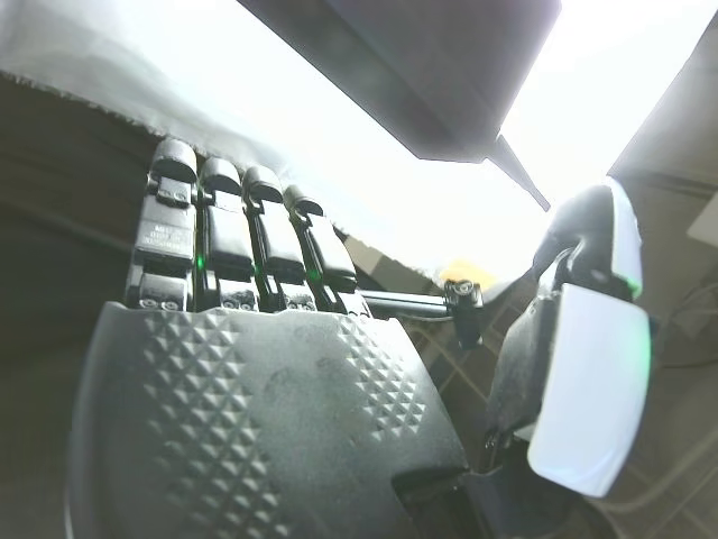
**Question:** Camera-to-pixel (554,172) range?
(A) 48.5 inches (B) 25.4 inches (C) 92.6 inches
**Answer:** B

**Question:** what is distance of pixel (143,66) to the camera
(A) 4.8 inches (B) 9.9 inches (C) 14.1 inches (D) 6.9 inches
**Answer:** C

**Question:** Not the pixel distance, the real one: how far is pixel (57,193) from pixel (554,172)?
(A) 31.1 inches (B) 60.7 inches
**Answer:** A

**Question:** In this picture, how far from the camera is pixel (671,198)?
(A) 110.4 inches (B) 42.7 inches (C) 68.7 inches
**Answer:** C

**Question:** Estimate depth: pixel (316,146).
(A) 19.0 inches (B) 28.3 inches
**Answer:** A

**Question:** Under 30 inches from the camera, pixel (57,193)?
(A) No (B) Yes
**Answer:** B

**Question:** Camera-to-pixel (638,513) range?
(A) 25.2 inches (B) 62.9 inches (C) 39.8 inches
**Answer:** B

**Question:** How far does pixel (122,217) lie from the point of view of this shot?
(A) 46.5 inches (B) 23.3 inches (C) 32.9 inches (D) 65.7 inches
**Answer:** B

